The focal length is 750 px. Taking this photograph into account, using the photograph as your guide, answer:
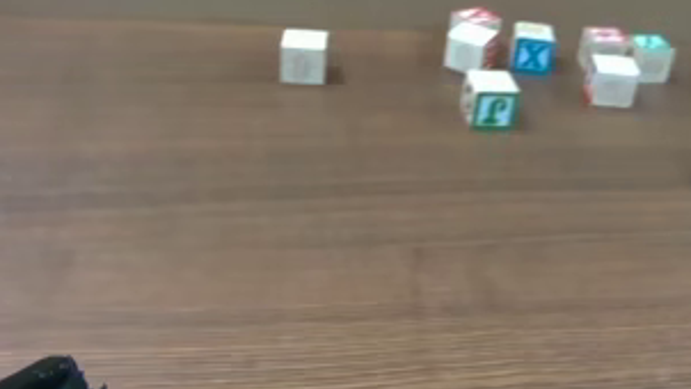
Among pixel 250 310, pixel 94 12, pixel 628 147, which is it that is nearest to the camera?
pixel 250 310

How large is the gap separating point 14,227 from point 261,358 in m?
0.152

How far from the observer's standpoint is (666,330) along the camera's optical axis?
1.134 ft

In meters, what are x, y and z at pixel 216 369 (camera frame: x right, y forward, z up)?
(-0.052, 0.324, -0.071)

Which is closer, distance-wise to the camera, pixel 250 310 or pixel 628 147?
pixel 250 310

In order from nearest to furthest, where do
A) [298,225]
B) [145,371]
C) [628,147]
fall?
[145,371] < [298,225] < [628,147]

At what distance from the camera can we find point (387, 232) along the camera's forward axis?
0.400 meters

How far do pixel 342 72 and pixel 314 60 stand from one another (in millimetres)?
34

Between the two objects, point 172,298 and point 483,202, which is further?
point 483,202

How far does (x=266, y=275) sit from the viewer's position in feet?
1.213

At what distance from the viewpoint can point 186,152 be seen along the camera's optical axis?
1.494 ft

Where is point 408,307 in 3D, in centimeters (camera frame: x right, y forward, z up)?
(3.0, 35.4, -5.3)

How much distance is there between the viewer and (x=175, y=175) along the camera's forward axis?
1.428ft

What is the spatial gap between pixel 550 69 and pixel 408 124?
0.153 metres

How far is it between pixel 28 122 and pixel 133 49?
0.380 ft

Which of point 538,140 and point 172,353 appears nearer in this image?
point 172,353

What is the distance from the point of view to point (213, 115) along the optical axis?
492mm

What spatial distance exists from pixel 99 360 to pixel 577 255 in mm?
234

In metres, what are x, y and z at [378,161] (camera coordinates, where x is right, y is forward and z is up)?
(0.021, 0.457, 0.021)

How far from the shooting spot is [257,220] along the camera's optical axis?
40.4cm

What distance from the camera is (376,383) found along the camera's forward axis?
1.045 ft

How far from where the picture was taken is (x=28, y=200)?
0.413 metres

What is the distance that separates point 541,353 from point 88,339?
0.639ft
